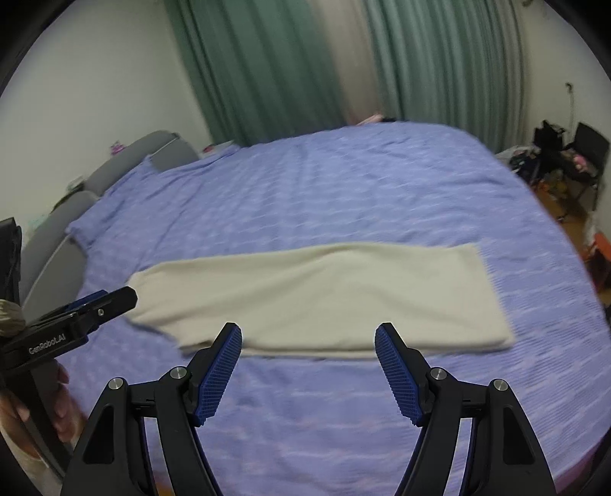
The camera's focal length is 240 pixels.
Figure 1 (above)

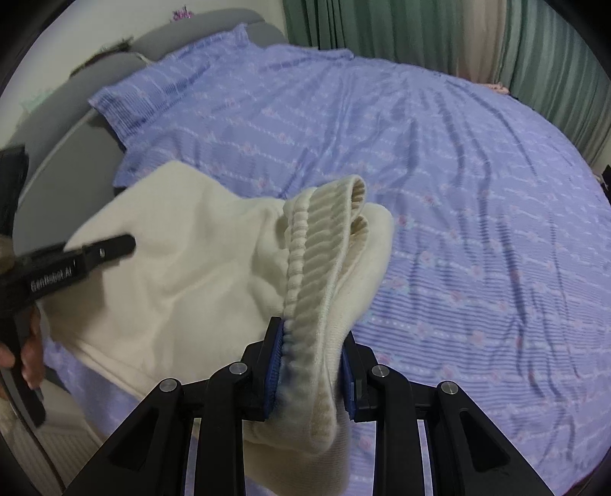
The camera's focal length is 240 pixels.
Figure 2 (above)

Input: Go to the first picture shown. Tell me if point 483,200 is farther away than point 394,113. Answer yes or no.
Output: no
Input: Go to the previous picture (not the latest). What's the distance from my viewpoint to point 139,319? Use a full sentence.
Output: The depth of point 139,319 is 51.2 centimeters.
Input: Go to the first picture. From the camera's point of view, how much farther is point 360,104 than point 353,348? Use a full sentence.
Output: The range offset of point 360,104 beyond point 353,348 is 135.4 centimeters.
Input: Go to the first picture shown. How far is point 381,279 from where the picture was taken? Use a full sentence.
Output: Along the camera's viewing axis, point 381,279 is 43.8 centimeters out.
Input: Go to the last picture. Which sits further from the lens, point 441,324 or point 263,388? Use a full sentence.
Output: Between point 263,388 and point 441,324, the object deeper in the scene is point 441,324.
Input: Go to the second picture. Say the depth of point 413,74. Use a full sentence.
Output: In camera coordinates, point 413,74 has a depth of 69.3 centimeters.
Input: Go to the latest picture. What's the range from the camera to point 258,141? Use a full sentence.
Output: In camera coordinates, point 258,141 has a depth of 36.4 centimeters.
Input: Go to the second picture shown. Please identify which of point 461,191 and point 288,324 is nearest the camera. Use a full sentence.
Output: Comparing how far point 461,191 and point 288,324 are from the camera, the nearer is point 288,324.
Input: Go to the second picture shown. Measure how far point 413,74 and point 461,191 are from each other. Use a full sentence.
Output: From point 413,74 to point 461,191 it is 78.9 centimeters.
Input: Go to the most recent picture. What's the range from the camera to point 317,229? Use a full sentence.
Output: Point 317,229 sits 12.6 centimeters from the camera.
